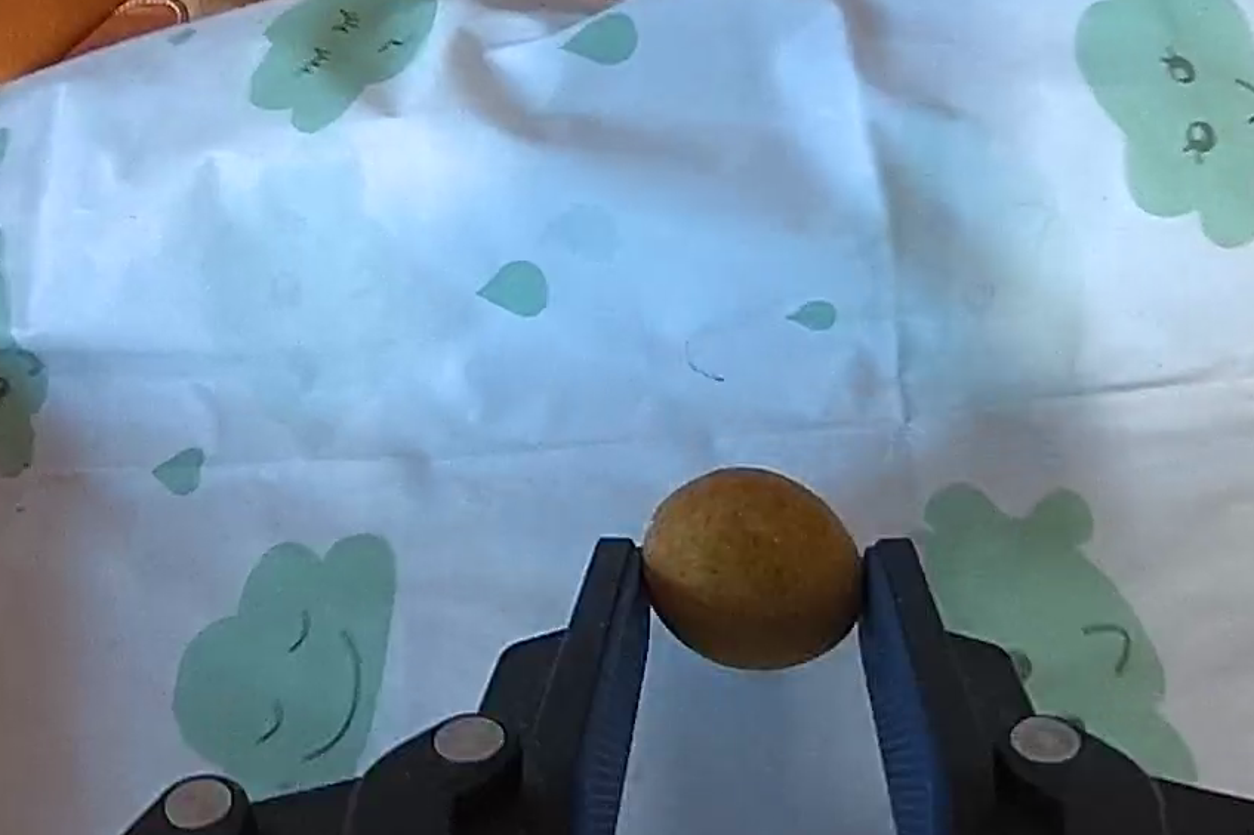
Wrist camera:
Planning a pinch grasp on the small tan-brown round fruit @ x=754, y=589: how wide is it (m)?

roughly 0.028 meters

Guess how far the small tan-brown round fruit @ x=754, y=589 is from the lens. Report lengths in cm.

Somewhere near 10.9 centimeters.

